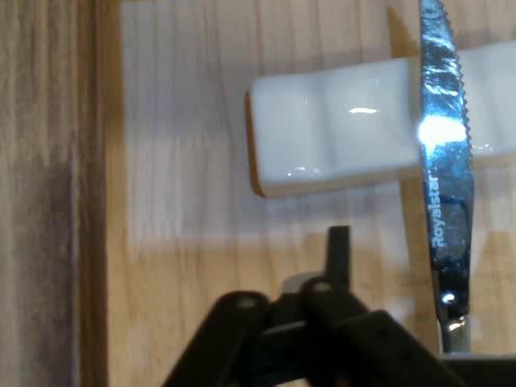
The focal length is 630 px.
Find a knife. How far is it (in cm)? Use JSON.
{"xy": [442, 125], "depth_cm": 21.8}
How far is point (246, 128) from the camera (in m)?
0.245
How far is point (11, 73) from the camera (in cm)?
13.4
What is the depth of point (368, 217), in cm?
23.8
